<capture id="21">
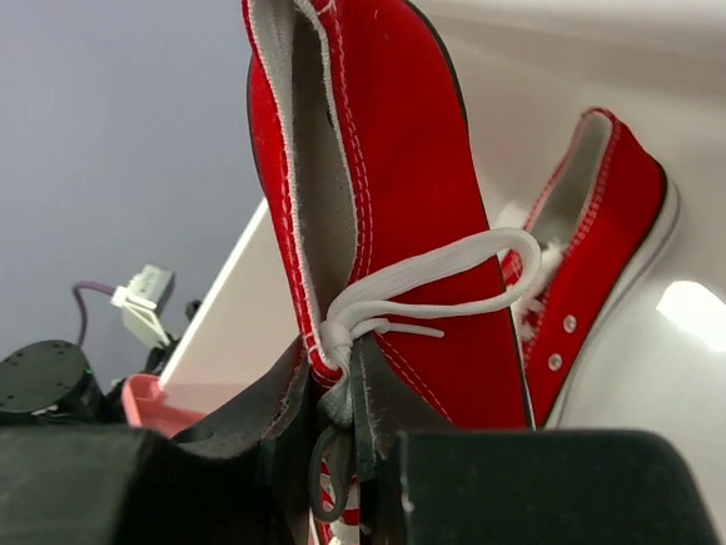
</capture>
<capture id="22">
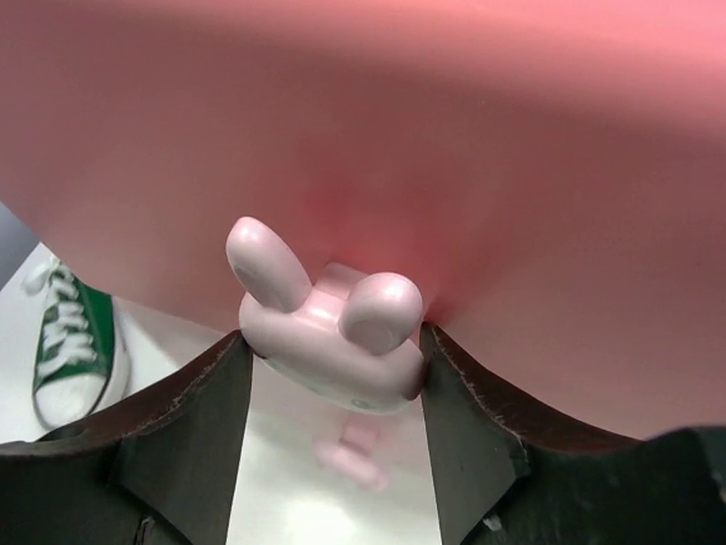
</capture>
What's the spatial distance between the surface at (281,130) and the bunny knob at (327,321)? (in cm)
approx 4.7 cm
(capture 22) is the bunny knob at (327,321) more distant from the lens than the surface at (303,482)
No.
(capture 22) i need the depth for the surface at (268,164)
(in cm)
It's about 10.4 cm away.
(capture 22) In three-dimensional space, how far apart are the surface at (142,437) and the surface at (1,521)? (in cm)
I get 2.3 cm.
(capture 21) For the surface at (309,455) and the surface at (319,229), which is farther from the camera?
I'd go with the surface at (319,229).
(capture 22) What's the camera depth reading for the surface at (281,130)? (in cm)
About 9.4 cm from the camera.
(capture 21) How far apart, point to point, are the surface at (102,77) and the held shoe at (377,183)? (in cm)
I get 49.4 cm.
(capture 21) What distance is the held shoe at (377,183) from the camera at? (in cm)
I'd say 14.1 cm.
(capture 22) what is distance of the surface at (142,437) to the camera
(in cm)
About 7.0 cm from the camera.
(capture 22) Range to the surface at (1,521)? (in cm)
It's roughly 4.7 cm from the lens.
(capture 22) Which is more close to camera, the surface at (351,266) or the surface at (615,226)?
Looks like the surface at (615,226).
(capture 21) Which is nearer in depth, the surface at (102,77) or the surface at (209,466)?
I'd say the surface at (209,466).
